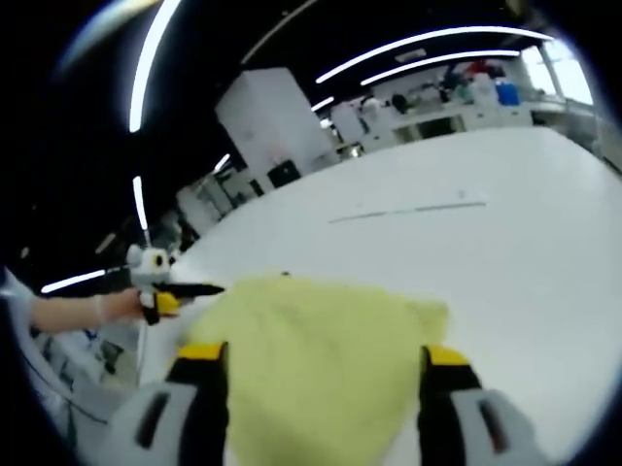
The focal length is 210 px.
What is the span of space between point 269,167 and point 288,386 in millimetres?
3064

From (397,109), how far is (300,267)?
5.497 meters

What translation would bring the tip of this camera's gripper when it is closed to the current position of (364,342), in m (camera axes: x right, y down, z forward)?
(0.026, 0.022, 0.028)

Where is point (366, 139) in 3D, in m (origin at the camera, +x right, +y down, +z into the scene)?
(0.514, -1.217, 1.971)

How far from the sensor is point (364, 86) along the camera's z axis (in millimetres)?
4293

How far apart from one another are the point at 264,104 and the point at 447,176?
2760mm

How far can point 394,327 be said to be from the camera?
6.06 inches

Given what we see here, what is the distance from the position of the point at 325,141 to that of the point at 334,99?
10.776ft

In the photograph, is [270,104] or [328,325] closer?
[328,325]

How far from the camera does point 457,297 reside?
0.149 m

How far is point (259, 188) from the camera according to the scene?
3.260m

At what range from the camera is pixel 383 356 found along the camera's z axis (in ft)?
0.447

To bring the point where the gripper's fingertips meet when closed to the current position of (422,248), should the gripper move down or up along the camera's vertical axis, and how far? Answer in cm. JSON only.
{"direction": "up", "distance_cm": 5.7}

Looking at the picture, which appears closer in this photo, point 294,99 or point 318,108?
point 294,99

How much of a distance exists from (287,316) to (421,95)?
20.167 feet

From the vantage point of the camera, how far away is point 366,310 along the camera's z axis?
18.5cm

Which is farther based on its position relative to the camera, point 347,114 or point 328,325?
point 347,114

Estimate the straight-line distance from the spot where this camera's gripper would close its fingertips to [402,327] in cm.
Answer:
6.2

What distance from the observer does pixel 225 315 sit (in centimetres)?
30.6

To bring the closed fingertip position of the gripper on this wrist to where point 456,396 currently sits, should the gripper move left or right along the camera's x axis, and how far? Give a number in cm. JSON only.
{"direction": "right", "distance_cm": 3.9}

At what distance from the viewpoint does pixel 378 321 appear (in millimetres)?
167

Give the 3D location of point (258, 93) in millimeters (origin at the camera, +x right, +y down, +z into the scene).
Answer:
(-842, -2118, 2070)

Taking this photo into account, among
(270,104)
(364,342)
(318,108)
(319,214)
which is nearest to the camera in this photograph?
(364,342)

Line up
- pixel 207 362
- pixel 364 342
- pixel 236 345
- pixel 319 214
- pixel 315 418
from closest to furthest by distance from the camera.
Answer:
pixel 207 362, pixel 315 418, pixel 364 342, pixel 236 345, pixel 319 214

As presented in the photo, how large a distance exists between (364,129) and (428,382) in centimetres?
248.2

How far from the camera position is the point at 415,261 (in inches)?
8.43

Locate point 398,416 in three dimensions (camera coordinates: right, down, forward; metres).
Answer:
(0.053, 0.111, 0.095)
